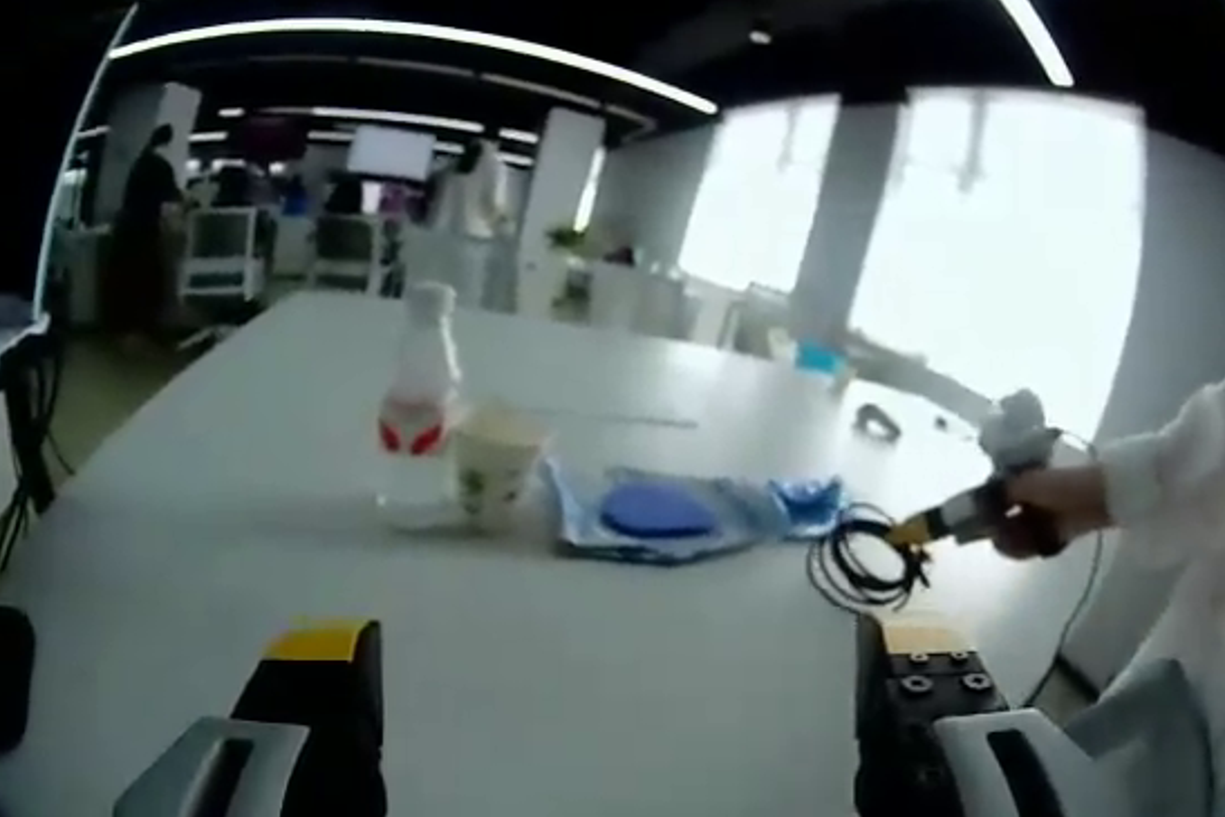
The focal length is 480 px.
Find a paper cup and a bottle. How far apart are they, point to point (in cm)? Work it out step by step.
Paper cup: pixel (500, 442), depth ≈ 32.0 cm
Bottle: pixel (424, 392), depth ≈ 29.3 cm
Gap in the image plane ≈ 5.6 cm
Depth gap = 32.0 - 29.3 = 2.7 cm
Total distance = √(gap in the image plane² + depth gap²) = √(5.6² + 2.7²) = 6.2 cm
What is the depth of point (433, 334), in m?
0.293
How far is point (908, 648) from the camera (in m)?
0.072
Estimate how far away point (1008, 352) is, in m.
1.778
